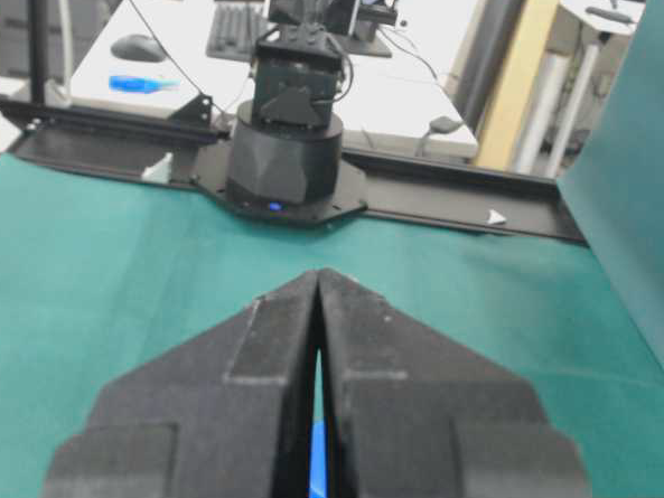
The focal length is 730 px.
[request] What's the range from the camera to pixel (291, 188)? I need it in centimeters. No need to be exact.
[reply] around 68 cm
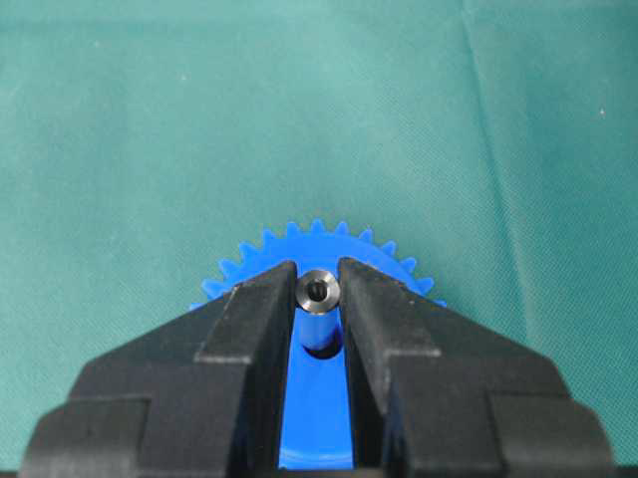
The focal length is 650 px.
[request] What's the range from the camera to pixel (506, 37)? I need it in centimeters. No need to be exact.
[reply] around 27 cm
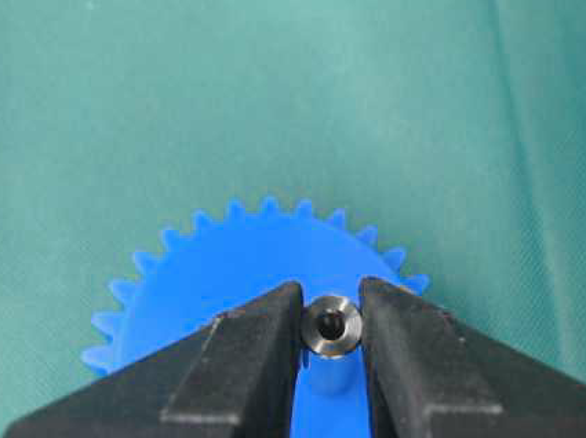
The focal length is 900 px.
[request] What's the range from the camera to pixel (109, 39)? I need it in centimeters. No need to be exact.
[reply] around 27 cm
